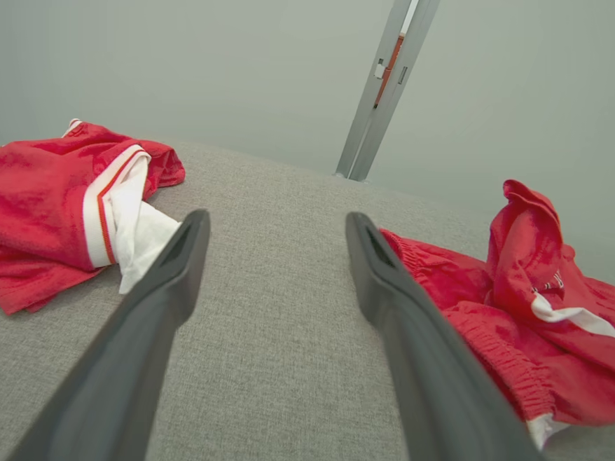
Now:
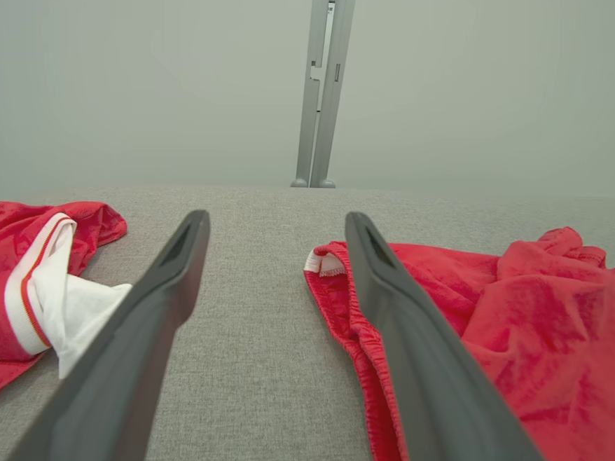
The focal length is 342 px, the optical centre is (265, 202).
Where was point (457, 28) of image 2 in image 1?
[534, 54]
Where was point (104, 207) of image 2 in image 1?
[171, 151]
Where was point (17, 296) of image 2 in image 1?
[94, 209]
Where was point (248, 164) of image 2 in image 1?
[292, 148]
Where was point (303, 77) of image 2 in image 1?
[367, 73]
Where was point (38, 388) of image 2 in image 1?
[93, 299]
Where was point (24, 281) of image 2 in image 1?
[100, 198]
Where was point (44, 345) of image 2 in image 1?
[108, 261]
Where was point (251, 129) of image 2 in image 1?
[303, 114]
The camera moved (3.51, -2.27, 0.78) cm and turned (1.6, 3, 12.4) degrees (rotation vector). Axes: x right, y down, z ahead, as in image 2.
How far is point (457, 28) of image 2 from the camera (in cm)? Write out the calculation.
In image 1: (534, 54)
Lens distortion: too large to triangulate
Estimated depth ≈ 67.1 cm
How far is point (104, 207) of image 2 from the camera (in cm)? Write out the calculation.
In image 1: (171, 151)
Lens distortion: small
Corrected for the turn = (171, 151) rotated by (-1.6, -3, -12.4) degrees = (144, 183)
Parallax in x = 144 - 104 = 40 px
Pixels from centre = 144 - 265 = -121 px
Depth = (focal length * move right - pixels from centre * move ahead) / parallax = (342 * 3.51 - (-121) * 0.78) / 40 = (1200.42 - (-94.38)) / 40 = 1294.8 / 40 = 32.4 cm
